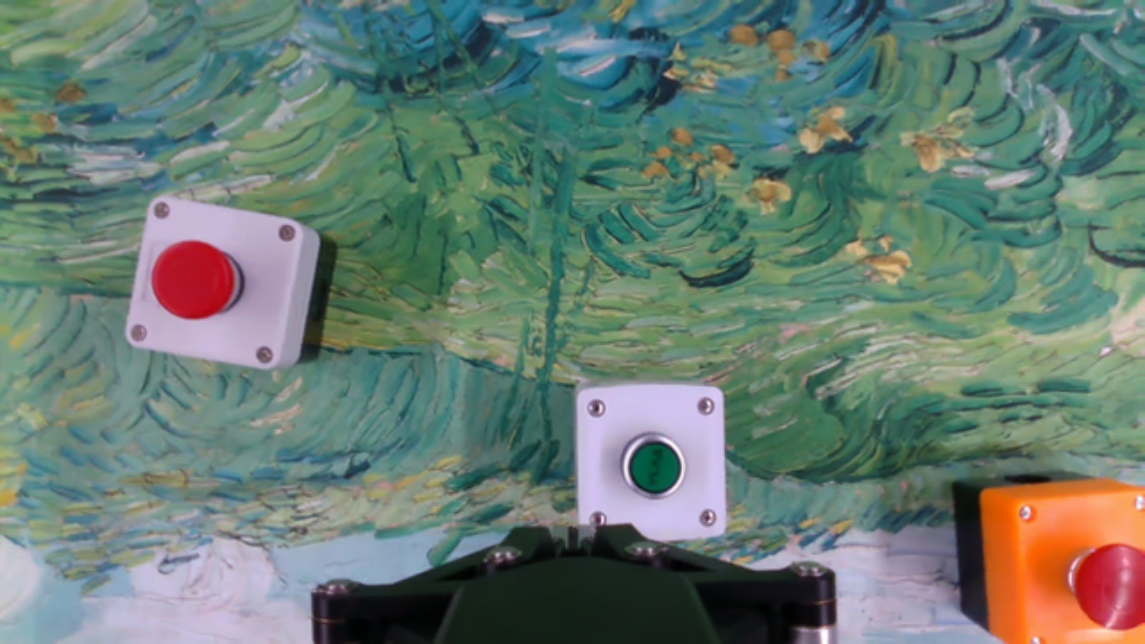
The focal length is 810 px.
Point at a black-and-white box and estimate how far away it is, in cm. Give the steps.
Position in the image: (222, 283)
Edges: (209, 360), (236, 212)
Span in the image = sqrt((236 - 209)**2 + (360 - 212)**2) = 150 px
Real span ~ 7.0 cm
Distance from the camera = focal length * real span / span in the image = 810 * 7.0 / 150 = 37.8 cm
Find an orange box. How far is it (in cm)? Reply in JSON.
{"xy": [1063, 559], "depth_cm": 39.8}
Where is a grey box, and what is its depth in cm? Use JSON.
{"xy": [652, 460], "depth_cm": 37.1}
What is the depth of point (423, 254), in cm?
45.2
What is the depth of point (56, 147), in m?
0.44
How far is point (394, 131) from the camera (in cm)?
45.1
